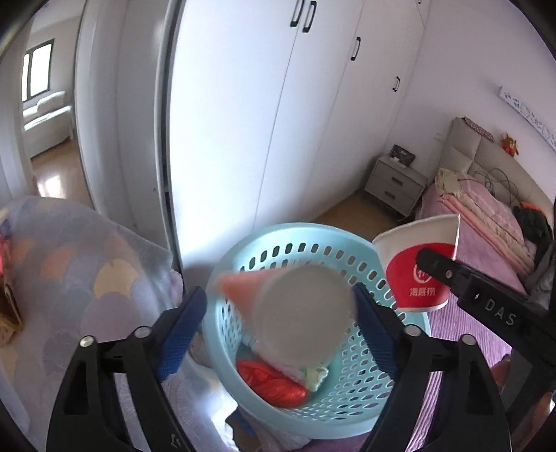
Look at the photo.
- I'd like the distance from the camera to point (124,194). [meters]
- 0.869m
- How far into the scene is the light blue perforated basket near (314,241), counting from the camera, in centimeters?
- 29.9cm
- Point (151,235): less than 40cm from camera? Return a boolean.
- false
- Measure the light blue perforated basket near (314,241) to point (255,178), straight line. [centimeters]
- 45.5cm
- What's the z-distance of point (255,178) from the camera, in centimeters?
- 69.9cm
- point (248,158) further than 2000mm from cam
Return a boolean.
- false
